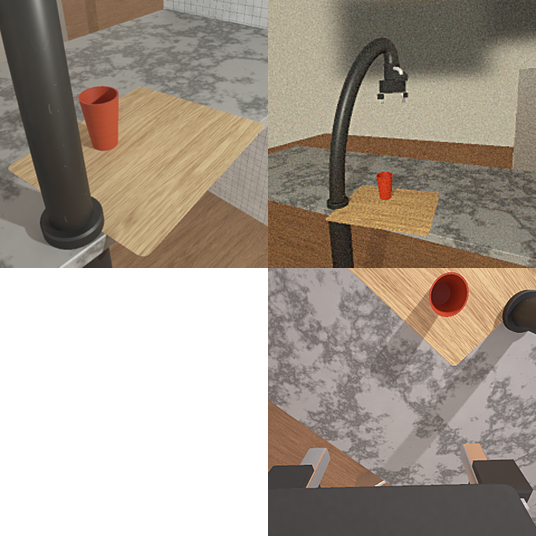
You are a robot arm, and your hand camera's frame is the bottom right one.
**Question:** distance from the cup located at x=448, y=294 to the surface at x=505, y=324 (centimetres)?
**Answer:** 15.7 centimetres

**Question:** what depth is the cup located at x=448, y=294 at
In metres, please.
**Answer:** 0.431 metres

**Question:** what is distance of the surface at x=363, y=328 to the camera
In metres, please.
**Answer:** 0.476 metres

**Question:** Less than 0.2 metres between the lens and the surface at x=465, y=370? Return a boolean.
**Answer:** false

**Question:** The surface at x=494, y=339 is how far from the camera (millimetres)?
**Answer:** 484 millimetres

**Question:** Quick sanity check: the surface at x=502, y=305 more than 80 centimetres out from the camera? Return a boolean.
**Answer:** false

